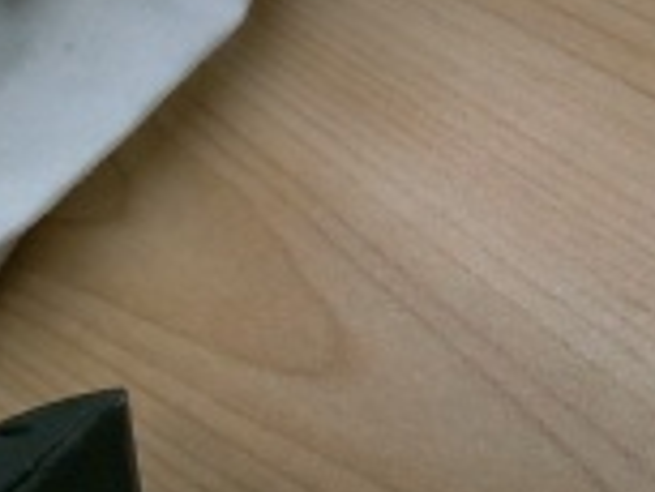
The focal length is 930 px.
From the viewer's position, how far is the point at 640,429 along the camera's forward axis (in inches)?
3.88

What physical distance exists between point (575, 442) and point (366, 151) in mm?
48

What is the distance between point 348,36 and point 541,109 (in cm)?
3.0

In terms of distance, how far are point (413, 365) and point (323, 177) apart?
0.098 feet

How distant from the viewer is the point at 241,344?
11.3 centimetres

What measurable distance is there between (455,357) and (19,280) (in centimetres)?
5.5

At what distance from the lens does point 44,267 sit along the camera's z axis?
0.407 feet

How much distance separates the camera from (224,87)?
136 mm

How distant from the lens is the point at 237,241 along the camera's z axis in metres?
0.121

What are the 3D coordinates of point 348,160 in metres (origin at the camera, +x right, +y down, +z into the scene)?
(0.003, -0.011, 0.126)

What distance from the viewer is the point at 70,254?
12.5 cm

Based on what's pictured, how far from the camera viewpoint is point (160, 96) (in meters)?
0.128

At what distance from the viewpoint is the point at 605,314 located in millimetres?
107

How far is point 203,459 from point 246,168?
0.040 m

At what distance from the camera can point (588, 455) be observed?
9.8 cm

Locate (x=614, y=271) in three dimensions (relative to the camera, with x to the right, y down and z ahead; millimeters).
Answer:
(35, 3, 110)

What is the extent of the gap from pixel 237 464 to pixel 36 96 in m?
0.056

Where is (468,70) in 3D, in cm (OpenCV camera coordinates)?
(2.0, -2.4, 13.1)
